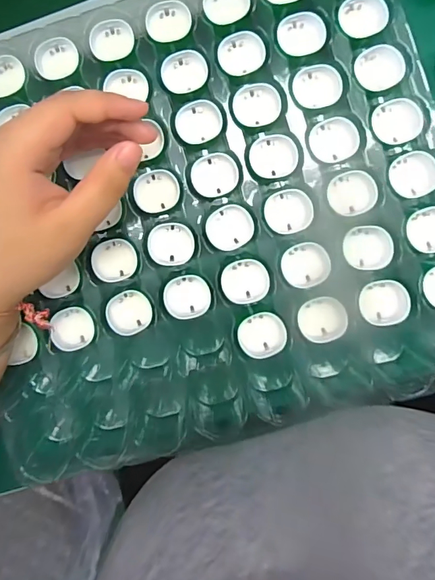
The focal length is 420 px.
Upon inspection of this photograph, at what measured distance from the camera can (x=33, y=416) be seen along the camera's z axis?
31.4 cm

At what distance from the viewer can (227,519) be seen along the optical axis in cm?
24.5

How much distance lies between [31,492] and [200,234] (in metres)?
0.733

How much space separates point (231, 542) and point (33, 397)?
6.44 inches

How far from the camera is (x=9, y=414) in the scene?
291 mm

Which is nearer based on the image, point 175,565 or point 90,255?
point 175,565

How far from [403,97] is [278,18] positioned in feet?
0.311

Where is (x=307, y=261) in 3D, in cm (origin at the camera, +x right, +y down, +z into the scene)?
(5.8, -2.5, 29.2)

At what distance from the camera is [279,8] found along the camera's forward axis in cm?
24.5

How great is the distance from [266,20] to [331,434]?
0.250 metres

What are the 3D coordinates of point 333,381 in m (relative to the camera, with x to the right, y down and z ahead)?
(0.078, 0.056, 0.331)

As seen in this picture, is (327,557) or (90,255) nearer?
(327,557)

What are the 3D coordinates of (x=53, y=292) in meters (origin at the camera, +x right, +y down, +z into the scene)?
(-0.113, -0.002, 0.283)

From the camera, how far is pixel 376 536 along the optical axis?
0.220 metres

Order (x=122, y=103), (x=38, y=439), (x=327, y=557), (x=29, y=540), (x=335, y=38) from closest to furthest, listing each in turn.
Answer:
(x=122, y=103), (x=327, y=557), (x=335, y=38), (x=38, y=439), (x=29, y=540)

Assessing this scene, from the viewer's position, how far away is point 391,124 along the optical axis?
0.273 meters

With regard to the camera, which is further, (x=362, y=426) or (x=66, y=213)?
(x=362, y=426)

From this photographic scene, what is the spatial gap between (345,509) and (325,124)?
0.695 feet

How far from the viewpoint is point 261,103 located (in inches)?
10.64

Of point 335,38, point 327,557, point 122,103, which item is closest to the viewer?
point 122,103

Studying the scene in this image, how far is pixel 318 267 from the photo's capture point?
292mm

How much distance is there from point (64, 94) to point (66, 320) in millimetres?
163

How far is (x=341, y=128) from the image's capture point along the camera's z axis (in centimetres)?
27.2
